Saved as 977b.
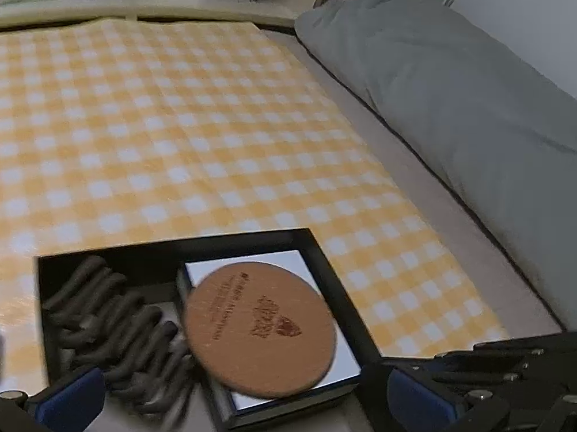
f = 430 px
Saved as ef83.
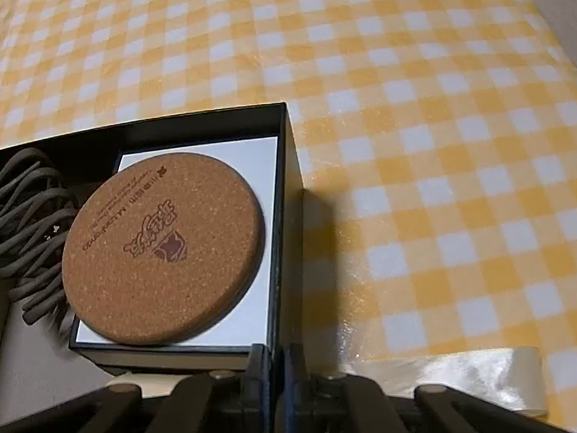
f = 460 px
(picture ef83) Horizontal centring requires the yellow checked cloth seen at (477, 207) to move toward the left.
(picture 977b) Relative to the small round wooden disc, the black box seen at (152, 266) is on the left in the image.
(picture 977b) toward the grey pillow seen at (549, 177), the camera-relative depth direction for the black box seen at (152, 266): farther
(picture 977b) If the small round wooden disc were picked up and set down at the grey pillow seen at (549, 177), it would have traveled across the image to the right.
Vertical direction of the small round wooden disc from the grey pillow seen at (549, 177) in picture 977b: down
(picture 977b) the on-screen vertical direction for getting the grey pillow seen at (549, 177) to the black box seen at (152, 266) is down
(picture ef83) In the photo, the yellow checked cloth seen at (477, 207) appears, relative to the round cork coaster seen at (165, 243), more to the right.
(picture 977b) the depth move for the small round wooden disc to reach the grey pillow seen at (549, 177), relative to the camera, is farther
